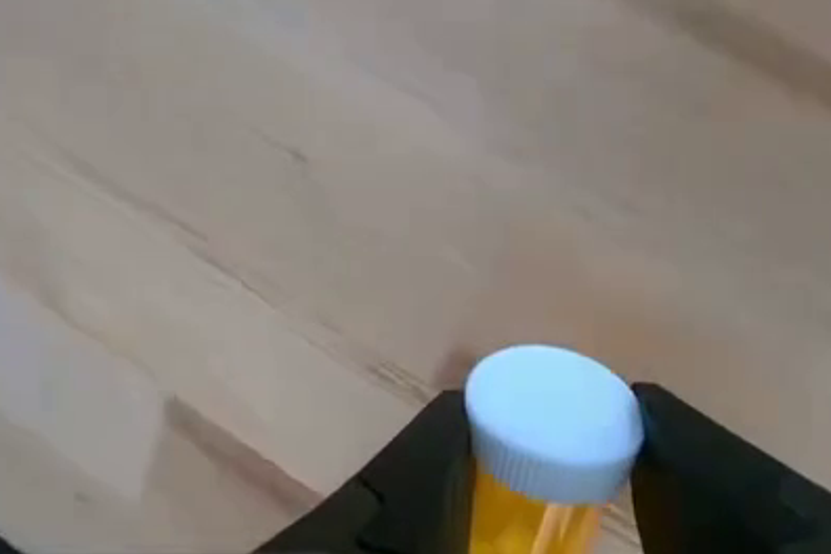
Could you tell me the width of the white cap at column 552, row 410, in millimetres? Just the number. 24
